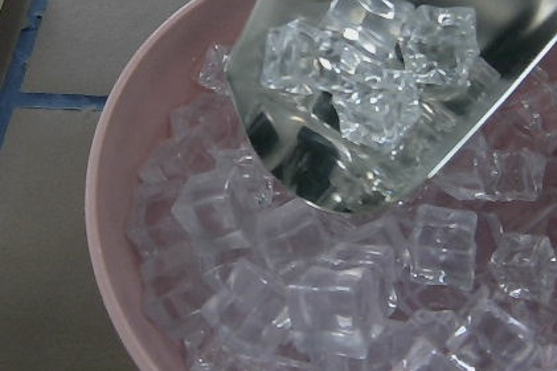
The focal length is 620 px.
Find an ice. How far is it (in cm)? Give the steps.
Position in the image: (443, 233)
Edge pixels: (409, 242), (474, 251)
Size in the image = √((474 - 409)² + (251 - 242)²) = 66 px
Physical size ≈ 2.4 cm
Depth = focal length × physical size / size in the image = 620 × 2.4 / 66 = 22.5 cm
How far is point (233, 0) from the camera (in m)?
0.253
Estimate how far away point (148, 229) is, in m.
0.220
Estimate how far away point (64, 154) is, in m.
0.313
